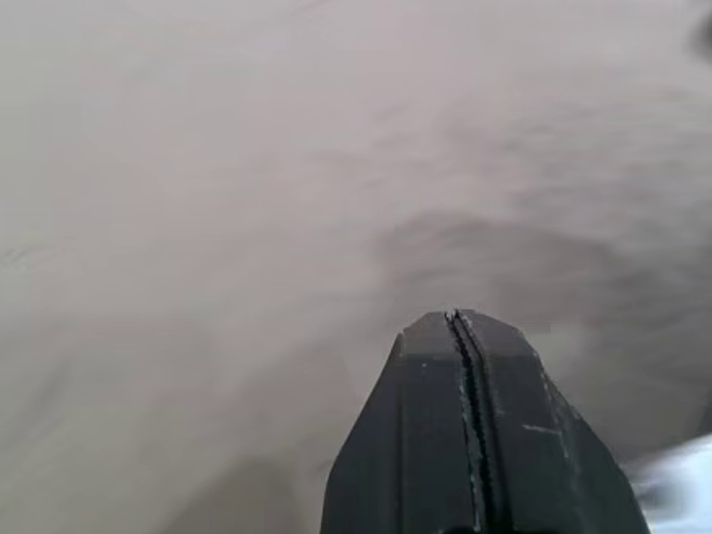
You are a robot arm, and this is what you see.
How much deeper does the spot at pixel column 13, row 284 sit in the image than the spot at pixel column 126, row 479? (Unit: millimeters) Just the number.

36

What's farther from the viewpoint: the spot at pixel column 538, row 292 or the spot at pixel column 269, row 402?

spot at pixel column 538, row 292

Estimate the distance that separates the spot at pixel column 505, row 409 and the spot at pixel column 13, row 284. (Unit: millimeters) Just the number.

132

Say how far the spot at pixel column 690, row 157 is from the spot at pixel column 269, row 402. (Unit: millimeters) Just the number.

178

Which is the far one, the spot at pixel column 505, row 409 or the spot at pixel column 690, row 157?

spot at pixel column 690, row 157

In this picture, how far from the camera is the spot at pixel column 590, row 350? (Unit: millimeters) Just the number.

154

